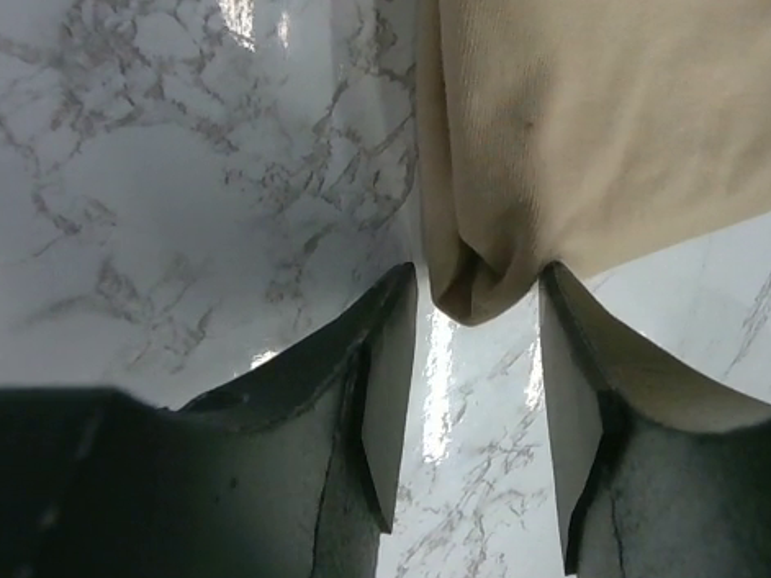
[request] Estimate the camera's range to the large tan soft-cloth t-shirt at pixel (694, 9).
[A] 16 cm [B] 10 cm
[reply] [A] 16 cm
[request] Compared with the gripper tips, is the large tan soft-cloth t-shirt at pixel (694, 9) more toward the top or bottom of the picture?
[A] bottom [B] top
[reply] [B] top
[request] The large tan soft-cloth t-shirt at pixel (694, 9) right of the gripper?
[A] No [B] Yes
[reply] [B] Yes
